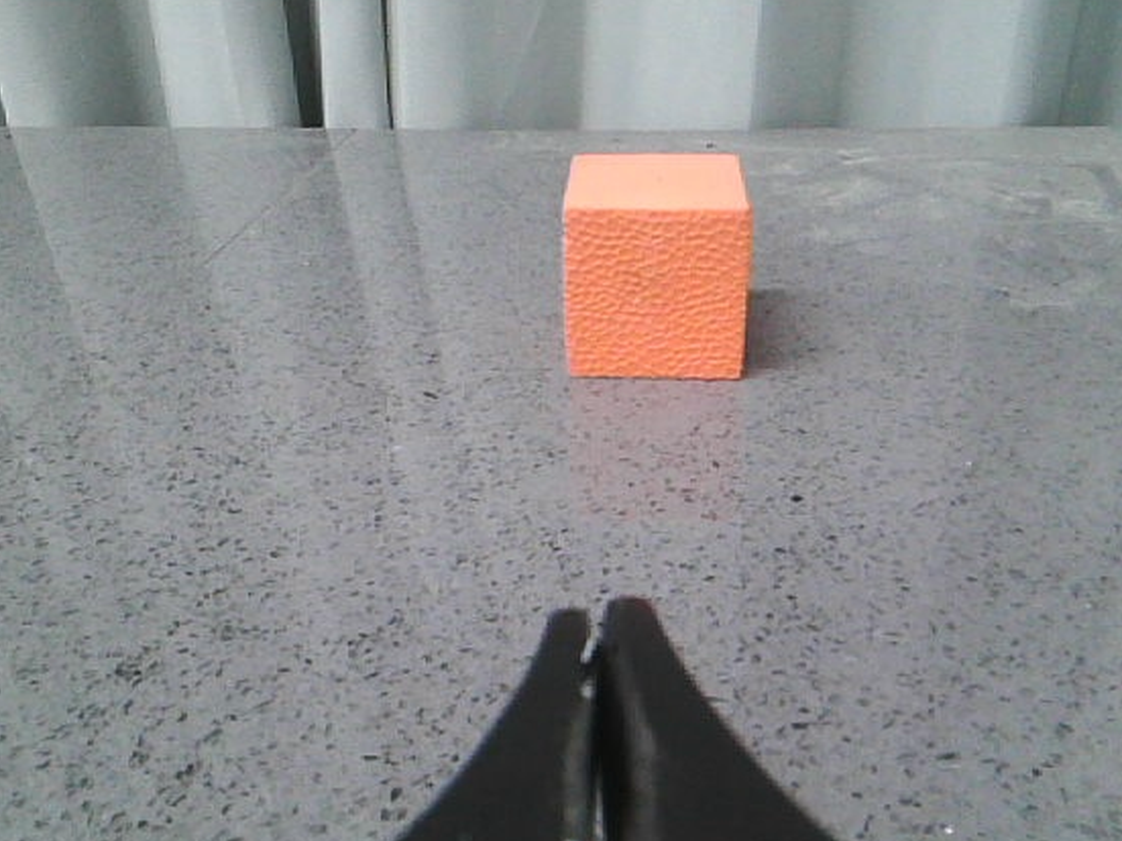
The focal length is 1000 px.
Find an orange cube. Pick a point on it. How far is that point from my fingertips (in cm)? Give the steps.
Where the fingertips would meet: at (621, 681), depth ≈ 11.7 cm
Orange cube: at (658, 265), depth ≈ 31.9 cm
Ahead = object depth − fingertip depth = 31.9 − 11.7 = 20.2 cm
Right of the fingertips ≈ 1.7 cm
Down from the fingertips ≈ -7.7 cm
Distance = √(ahead² + right² + down²) = √(20.2² + 1.7² + (-7.7)²) = 21.7 cm
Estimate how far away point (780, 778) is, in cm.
19.2
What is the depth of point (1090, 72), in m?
0.64
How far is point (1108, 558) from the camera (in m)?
0.25
